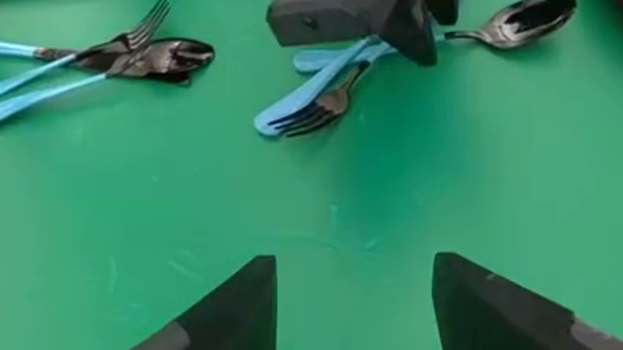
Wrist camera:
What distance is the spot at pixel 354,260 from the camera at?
Somewhere near 26.9 centimeters.
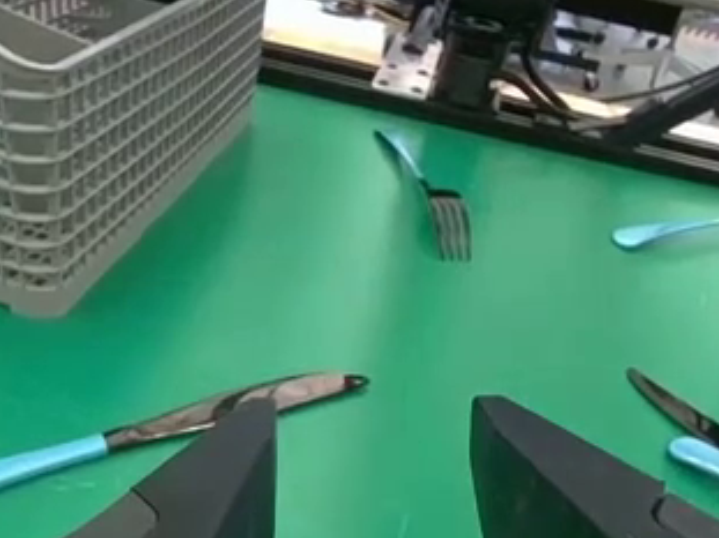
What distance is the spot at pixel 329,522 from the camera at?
Somewhere near 30.3 centimeters.
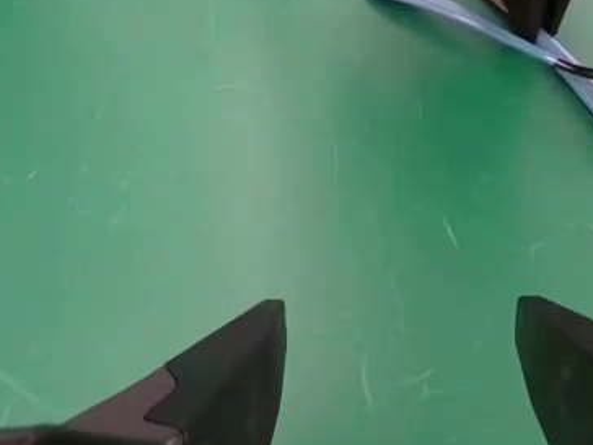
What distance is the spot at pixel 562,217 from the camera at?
Somewhere near 22.1 centimeters.
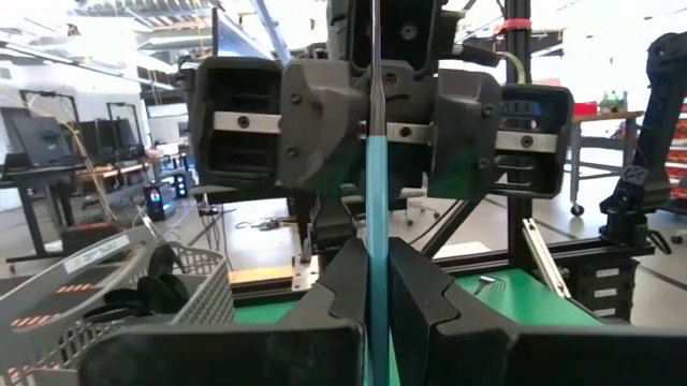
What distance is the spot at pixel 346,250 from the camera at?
Somewhere near 9.6 centimeters.
